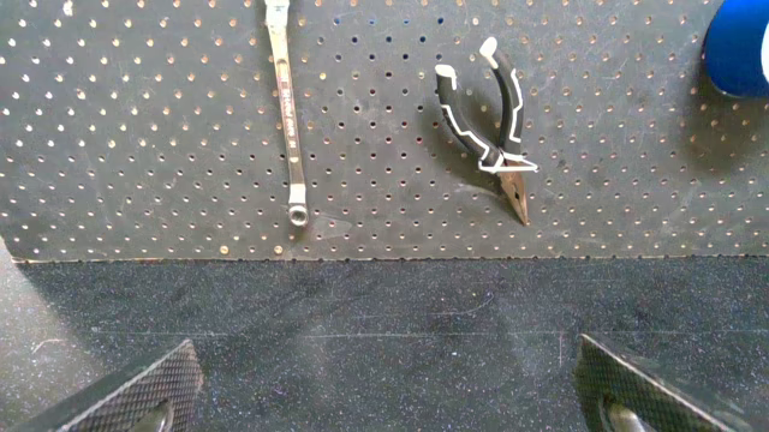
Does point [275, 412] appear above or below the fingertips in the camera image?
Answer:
In the camera image, point [275, 412] is below the fingertips.
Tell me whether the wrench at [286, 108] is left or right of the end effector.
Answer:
Hmm, left.
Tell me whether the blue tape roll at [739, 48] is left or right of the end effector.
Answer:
Hmm, right.
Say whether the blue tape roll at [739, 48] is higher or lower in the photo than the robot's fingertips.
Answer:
In the photo, the blue tape roll at [739, 48] appears higher than the robot's fingertips.
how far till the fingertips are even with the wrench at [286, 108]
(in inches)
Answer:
Approximately 9.7 in.
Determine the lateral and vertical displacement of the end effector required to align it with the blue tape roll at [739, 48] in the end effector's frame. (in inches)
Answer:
Move 9.6 in to the right and 2.3 in up.
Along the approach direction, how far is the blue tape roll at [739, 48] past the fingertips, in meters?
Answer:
Approximately 0.247 m.
